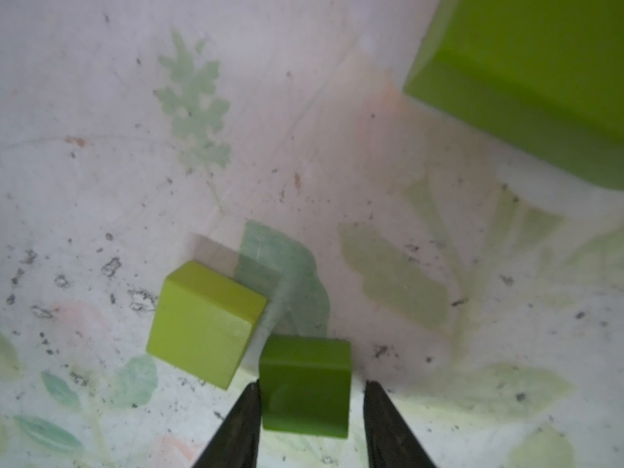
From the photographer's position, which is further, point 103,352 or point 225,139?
point 103,352

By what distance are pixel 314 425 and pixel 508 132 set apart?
0.318ft

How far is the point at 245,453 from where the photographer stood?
70mm

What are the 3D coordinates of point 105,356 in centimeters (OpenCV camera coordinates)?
(-8.8, 4.9, 10.9)

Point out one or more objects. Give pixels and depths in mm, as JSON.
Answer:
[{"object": "lime brick", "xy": [573, 81], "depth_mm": 43}, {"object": "dark green cube", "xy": [306, 389], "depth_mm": 83}, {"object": "lighter green cube", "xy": [205, 320], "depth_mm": 80}]

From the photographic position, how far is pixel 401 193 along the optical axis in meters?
0.079

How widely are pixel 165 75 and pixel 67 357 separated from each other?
11.8 centimetres

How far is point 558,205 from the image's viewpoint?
74 millimetres

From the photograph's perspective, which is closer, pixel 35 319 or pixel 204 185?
pixel 204 185

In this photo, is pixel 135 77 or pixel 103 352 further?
pixel 103 352

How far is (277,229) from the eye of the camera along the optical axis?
86mm

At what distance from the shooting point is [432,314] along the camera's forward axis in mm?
87

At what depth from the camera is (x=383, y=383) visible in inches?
3.78

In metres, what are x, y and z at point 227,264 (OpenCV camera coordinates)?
(-0.030, 0.010, 0.092)

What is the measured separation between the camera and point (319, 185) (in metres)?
0.081

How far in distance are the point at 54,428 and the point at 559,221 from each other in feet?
0.742

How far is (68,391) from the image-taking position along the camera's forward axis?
118 millimetres
